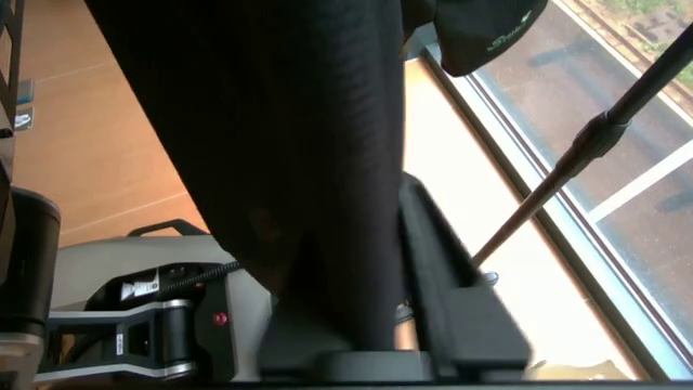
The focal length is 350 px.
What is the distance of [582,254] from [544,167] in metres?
0.300

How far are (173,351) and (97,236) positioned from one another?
588 millimetres

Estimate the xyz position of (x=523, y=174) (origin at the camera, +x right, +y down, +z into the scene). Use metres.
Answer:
(0.586, -0.064, 1.151)

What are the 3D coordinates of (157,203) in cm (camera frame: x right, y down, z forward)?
(-64.9, 3.0, 120.4)

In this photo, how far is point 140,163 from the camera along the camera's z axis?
1.281m

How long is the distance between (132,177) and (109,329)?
0.663 meters

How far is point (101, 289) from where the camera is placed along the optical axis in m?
0.820

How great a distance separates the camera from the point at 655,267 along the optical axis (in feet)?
3.227

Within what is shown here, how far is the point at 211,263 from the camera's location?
87.7cm

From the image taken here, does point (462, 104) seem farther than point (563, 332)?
Yes

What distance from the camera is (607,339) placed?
955 mm

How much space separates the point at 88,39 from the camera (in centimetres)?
159.6

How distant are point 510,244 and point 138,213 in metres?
1.223

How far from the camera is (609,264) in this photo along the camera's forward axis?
1.036 m

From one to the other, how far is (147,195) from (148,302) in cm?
50.5

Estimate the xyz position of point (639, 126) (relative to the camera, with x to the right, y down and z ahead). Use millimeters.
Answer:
(763, -177, 902)

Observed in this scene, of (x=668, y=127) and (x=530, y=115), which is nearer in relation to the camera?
(x=668, y=127)

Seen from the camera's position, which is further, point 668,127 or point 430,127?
point 430,127

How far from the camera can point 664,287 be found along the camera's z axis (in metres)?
0.969

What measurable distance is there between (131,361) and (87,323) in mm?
121

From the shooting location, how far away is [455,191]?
1.167 meters
